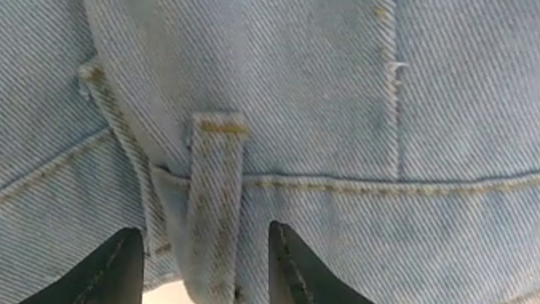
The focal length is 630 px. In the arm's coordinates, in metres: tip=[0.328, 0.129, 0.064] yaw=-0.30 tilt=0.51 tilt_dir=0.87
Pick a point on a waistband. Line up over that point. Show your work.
Waistband: pixel (222, 202)
Where the gripper would land: (200, 227)
Offset right in the image ≈ 0.005 m
Offset up in the image ≈ 0.007 m
Image right, in the arm's axes = (cos(yaw), sin(yaw)) = (cos(-0.30), sin(-0.30)) = (0.955, -0.296)
Image up, in the arm's axes = (-sin(yaw), cos(yaw)) = (0.296, 0.955)
Move = offset right × image right + offset up × image up = 0.005 × (0.955, -0.296) + 0.007 × (0.296, 0.955) = (0.007, 0.005) m
Goal = tip + move = (0.328, 0.129) + (0.007, 0.005) = (0.335, 0.134) m
Length of the move = √(0.007² + 0.005²) = 0.009 m
Already lined up (within 0.02 m)? 0.009 < 0.02, so yes
